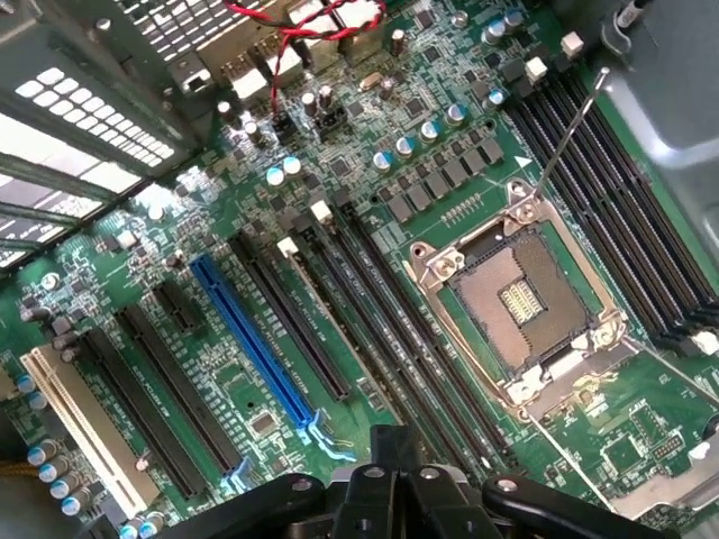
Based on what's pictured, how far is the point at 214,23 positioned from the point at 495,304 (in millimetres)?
169

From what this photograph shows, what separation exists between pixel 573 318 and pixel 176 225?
195mm

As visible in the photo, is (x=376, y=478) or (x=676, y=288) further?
(x=676, y=288)

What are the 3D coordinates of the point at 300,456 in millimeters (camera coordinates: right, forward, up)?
(-28, 211, -87)

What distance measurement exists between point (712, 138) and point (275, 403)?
0.737ft

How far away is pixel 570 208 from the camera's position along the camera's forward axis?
0.702 feet

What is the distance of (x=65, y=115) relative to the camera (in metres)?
0.130

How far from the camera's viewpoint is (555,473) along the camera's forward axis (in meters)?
0.215

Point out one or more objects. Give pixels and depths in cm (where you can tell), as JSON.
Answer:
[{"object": "twisted red-and-black wire", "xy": [303, 35]}, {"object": "processor socket", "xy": [518, 303], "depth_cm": 21.4}]

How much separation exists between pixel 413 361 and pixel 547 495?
0.368ft

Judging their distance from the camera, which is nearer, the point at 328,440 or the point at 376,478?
the point at 376,478

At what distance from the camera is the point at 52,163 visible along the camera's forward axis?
15.2 cm

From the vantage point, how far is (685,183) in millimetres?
207

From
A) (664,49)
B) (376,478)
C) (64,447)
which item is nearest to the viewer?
(376,478)

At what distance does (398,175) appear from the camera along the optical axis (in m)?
0.212

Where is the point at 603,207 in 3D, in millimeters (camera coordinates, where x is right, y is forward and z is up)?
(117, 209, 32)

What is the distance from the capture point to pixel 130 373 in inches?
8.12

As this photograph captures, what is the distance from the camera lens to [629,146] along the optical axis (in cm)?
21.6
